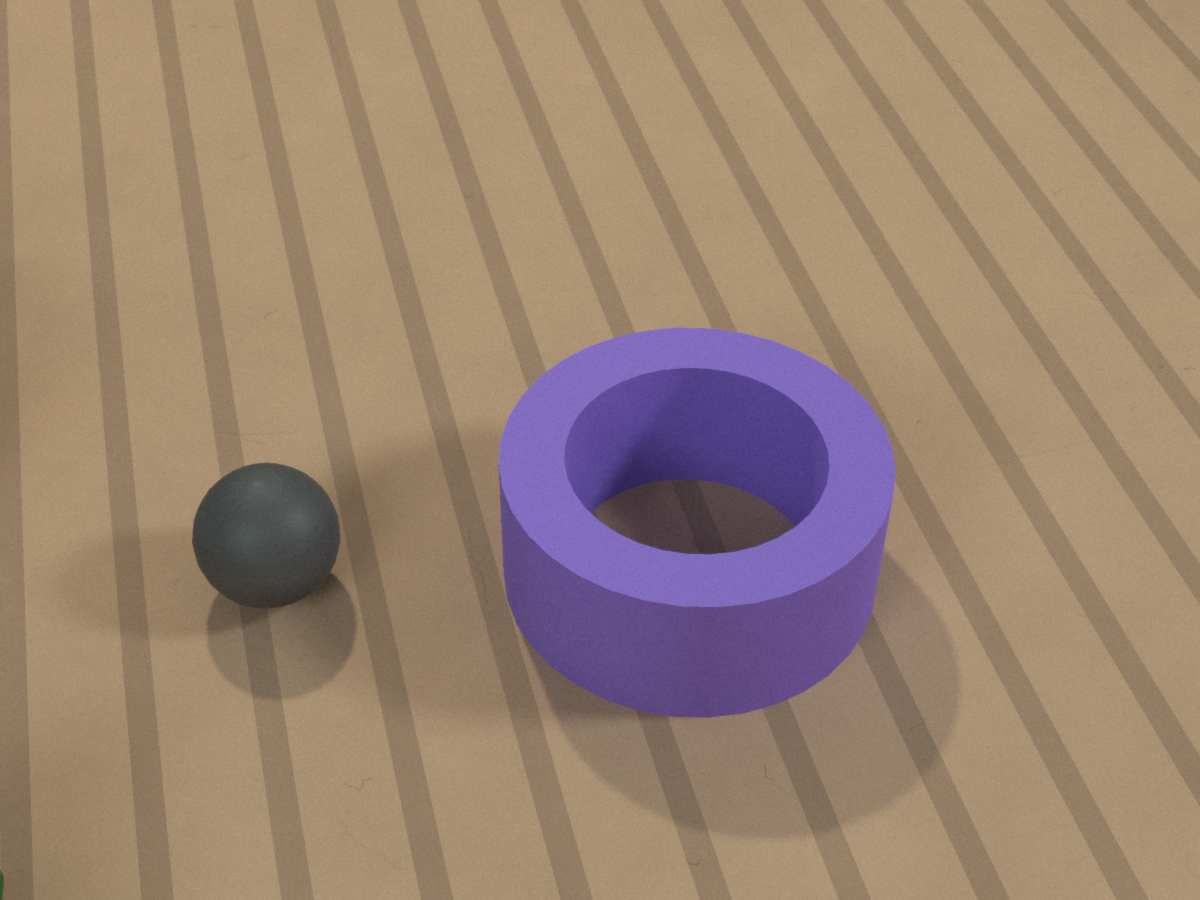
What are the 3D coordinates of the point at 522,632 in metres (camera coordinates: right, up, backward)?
(-0.023, -0.054, -0.515)

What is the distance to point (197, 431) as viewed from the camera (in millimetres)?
576

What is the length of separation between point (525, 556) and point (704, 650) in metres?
0.06

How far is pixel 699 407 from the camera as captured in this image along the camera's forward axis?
0.54 m

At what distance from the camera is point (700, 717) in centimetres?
49.4

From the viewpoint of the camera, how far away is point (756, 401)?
53.0cm

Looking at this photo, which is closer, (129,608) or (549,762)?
(549,762)

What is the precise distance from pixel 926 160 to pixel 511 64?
0.588 ft

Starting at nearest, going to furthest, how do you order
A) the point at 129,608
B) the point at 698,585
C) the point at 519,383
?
1. the point at 698,585
2. the point at 129,608
3. the point at 519,383

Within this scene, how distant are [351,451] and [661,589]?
0.15 meters

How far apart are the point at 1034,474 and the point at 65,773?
310 millimetres

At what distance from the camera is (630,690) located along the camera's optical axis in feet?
1.61

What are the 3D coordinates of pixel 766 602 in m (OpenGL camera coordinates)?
(0.044, -0.040, -0.463)

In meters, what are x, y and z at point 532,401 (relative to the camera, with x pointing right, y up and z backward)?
(-0.020, 0.014, -0.517)

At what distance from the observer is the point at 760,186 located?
67.6 cm

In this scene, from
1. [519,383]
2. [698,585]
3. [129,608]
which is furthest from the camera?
[519,383]

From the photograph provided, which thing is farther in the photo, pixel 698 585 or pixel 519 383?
pixel 519 383

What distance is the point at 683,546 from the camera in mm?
541

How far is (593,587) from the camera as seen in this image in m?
0.47

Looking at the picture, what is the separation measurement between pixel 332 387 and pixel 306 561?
107 millimetres

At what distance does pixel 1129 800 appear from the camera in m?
0.47

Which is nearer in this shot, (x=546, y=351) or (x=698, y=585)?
(x=698, y=585)

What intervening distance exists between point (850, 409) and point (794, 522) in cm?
4.8
